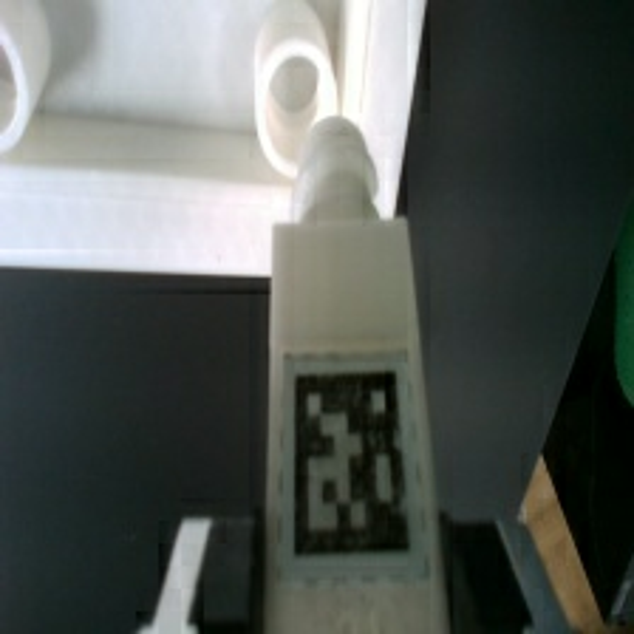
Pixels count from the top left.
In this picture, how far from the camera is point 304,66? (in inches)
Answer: 7.6
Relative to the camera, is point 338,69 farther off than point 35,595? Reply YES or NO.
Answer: NO
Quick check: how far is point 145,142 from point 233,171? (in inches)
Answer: 1.5
